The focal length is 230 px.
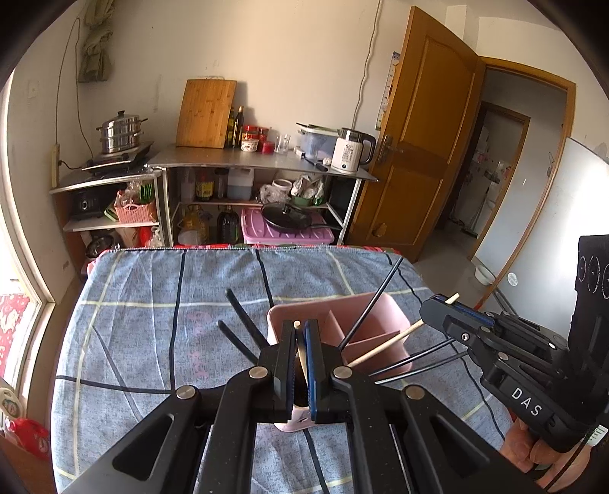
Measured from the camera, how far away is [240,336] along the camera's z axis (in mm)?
333

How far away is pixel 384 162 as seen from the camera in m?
1.254

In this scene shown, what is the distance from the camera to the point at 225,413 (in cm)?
5.8

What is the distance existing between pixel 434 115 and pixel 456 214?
2367 millimetres

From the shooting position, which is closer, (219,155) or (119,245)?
(219,155)

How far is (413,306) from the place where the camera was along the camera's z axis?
0.464 m

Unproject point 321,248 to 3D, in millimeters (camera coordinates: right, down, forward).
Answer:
(46, -42, 554)

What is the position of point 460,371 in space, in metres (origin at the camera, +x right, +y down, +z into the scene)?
(0.301, 0.200, 0.336)

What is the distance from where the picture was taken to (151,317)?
0.317 metres

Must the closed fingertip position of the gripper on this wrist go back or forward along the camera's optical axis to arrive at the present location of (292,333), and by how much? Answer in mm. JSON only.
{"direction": "back", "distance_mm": 23}

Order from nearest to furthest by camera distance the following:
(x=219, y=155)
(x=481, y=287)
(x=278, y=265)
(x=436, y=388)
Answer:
(x=436, y=388)
(x=278, y=265)
(x=219, y=155)
(x=481, y=287)

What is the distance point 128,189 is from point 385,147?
144.1cm

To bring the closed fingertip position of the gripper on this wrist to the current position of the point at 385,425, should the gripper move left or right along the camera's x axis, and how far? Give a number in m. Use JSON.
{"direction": "right", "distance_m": 0.025}

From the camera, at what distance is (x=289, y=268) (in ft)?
1.567

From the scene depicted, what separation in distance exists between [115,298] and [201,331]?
189mm

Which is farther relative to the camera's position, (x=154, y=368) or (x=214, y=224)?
(x=214, y=224)

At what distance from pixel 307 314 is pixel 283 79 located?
147.2 cm

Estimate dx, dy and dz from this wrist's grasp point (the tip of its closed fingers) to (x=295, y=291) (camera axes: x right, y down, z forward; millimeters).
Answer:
(-11, 13, 306)

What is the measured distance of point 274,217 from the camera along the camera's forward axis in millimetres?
1283

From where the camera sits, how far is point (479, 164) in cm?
250.1

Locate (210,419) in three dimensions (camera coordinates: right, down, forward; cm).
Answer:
(-3.1, 5.2, 6.2)

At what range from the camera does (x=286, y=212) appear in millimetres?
1318

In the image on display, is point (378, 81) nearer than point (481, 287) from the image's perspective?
Yes

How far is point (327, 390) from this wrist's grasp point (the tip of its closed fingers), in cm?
5.8

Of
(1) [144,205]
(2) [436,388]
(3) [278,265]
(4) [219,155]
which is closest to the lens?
(2) [436,388]

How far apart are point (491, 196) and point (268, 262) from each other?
4.080m

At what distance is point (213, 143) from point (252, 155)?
278mm
